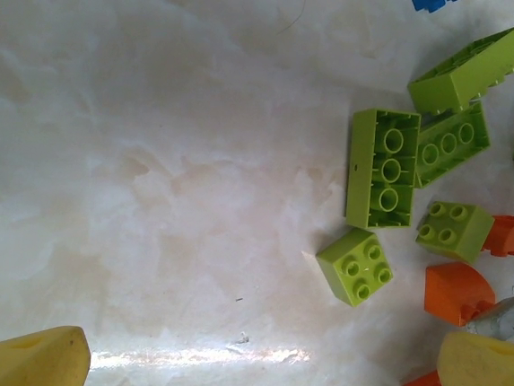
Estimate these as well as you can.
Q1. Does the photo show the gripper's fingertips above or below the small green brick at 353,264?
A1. Below

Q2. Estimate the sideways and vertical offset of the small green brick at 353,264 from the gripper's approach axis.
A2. 4.9 centimeters to the right, 3.6 centimeters down

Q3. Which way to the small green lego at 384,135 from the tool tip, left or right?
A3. Right

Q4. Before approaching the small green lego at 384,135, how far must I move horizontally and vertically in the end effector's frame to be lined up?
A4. 6.4 centimeters to the right, 2.9 centimeters up

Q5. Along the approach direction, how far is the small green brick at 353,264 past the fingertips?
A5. 9.5 centimeters

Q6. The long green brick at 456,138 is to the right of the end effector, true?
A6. Yes

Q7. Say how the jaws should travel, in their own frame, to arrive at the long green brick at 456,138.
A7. 11.9 centimeters to the right, 2.1 centimeters up, 14.9 centimeters forward

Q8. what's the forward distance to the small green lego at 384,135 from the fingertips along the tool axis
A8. 12.1 centimeters

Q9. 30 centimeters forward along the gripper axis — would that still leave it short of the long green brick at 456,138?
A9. No

